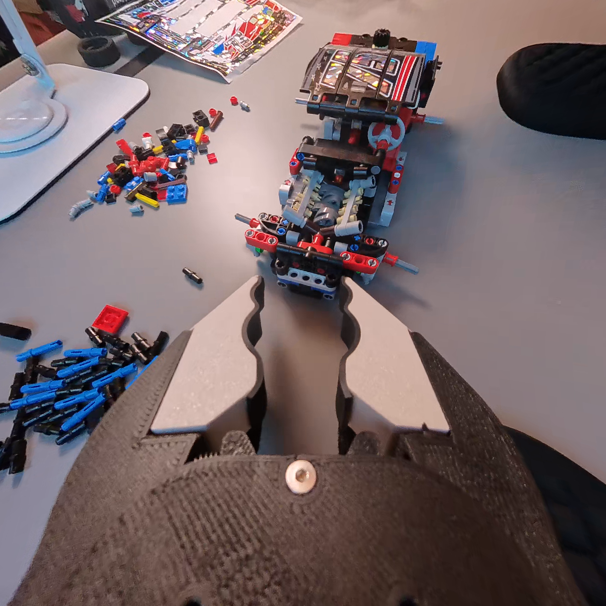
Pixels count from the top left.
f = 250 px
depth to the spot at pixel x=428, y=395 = 7.1 cm
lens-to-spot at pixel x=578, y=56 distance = 24.7 cm
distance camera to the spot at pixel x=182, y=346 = 8.7 cm
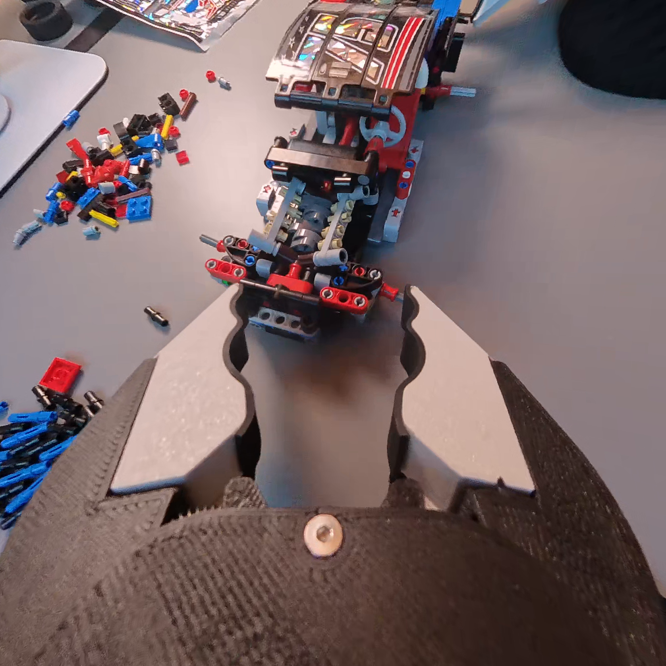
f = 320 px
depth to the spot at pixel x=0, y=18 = 31.3 cm
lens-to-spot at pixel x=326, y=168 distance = 14.4 cm
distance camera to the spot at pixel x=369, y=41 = 14.7 cm
